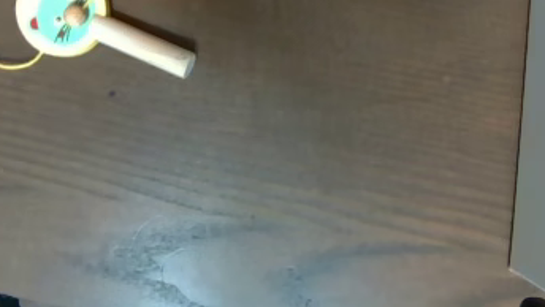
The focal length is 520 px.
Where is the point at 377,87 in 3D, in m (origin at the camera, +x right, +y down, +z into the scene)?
(0.061, -0.038, 0.299)

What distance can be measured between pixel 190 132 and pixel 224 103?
25 millimetres

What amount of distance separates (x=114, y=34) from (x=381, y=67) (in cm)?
15.0

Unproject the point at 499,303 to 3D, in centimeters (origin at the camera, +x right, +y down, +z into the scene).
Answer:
(13.8, 9.1, 31.6)

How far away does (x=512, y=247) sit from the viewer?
314 mm

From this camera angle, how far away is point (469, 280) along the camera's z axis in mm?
314

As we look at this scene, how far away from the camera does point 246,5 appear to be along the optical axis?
29.0 centimetres

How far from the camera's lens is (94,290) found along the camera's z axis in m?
0.301

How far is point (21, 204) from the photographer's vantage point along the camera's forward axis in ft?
0.962

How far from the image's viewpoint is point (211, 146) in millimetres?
296

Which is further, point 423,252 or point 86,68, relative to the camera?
point 423,252

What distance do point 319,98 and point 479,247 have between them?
13.2 centimetres

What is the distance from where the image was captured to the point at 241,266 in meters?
0.304

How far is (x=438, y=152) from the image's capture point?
305mm

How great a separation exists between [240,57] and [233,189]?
7.6cm

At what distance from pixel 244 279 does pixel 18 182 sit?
143 millimetres

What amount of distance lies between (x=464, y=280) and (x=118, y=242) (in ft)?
0.682

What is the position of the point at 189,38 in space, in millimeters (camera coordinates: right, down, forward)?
(-47, -65, 290)

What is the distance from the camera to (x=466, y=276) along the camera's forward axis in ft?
1.028
